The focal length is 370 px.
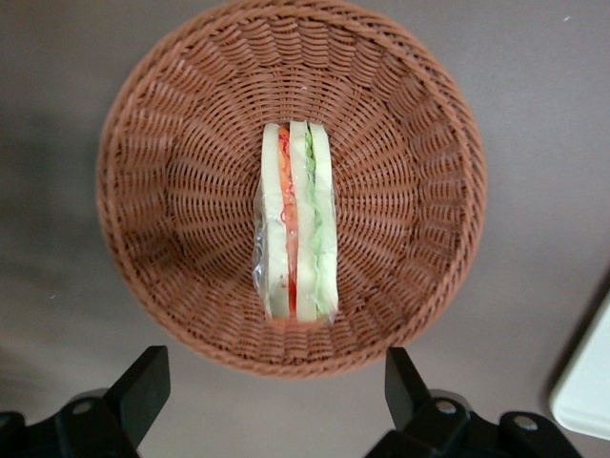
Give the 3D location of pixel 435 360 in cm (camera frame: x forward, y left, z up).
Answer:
(37.5, -13.0, -12.9)

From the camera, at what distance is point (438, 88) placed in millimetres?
250

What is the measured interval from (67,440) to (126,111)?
0.229 meters

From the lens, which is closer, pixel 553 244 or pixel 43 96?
pixel 43 96

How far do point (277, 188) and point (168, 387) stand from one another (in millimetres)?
143

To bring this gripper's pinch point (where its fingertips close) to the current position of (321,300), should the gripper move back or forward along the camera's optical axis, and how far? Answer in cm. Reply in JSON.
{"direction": "forward", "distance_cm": 6.4}

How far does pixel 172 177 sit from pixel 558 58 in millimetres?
329

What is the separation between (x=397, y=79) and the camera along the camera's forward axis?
26.3 centimetres

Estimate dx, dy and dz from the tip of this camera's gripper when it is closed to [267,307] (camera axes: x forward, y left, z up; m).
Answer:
(0.071, 0.013, 0.006)

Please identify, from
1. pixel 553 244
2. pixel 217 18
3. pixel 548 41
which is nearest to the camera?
pixel 217 18

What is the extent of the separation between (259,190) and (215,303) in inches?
5.13

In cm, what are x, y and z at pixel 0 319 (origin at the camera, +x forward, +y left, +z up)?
(37.3, 31.2, -8.6)

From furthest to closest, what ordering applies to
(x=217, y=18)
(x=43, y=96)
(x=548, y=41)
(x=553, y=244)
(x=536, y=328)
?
(x=536, y=328)
(x=553, y=244)
(x=43, y=96)
(x=548, y=41)
(x=217, y=18)

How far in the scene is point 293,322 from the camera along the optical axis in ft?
0.744

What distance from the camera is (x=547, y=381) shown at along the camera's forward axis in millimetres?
380

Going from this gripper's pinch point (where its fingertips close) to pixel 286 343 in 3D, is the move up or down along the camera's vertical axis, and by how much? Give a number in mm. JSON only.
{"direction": "down", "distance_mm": 46}

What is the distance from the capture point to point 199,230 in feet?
1.069

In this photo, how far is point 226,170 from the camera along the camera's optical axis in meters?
0.306

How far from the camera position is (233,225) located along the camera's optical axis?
0.322 metres

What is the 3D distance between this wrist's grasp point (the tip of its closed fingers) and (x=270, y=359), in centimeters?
16.8

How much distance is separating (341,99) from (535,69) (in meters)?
0.158

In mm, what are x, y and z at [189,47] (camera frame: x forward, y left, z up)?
(254, 82, 129)

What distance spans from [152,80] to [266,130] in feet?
0.282

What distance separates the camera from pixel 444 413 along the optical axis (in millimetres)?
101

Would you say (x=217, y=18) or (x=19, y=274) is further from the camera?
(x=19, y=274)

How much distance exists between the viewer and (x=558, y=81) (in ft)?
0.977

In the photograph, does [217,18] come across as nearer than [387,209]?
Yes
